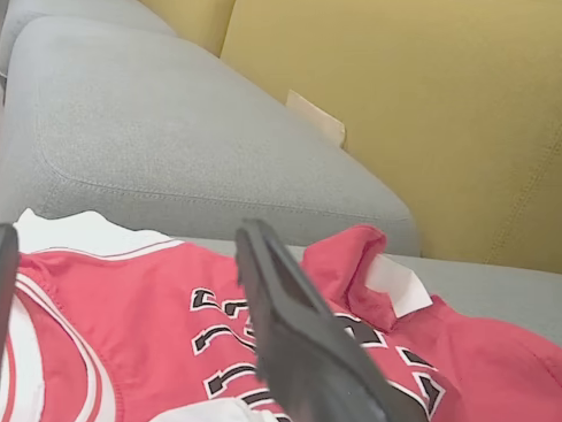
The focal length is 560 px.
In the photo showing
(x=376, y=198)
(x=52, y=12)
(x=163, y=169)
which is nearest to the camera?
(x=163, y=169)

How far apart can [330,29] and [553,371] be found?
0.914 meters

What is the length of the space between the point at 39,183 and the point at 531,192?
61.5 centimetres

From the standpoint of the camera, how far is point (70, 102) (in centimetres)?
79.0

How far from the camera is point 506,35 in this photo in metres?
0.843

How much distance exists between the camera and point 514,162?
0.811 m

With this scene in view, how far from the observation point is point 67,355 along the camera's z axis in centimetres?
28.7

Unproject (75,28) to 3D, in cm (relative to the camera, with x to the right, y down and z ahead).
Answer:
(-49.0, -44.9, 128.5)

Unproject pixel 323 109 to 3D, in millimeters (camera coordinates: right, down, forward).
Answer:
(80, -203, 1180)

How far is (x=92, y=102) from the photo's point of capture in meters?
0.799

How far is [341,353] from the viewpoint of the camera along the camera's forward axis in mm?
79

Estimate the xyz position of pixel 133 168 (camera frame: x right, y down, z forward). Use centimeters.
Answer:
(-17.4, -5.1, 65.9)

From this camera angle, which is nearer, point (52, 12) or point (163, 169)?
point (163, 169)

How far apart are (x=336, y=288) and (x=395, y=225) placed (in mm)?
454

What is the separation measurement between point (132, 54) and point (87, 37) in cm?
14.1

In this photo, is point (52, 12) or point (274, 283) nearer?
point (274, 283)

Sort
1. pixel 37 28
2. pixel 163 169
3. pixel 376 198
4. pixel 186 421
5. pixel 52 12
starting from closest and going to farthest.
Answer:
pixel 186 421 → pixel 163 169 → pixel 376 198 → pixel 37 28 → pixel 52 12

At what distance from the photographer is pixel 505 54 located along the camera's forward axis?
83.6 centimetres

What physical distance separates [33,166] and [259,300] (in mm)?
627

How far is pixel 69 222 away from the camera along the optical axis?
17.75 inches

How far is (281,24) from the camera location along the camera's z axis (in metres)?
1.381

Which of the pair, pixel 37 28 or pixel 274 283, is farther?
pixel 37 28

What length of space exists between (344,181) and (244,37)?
2.815ft
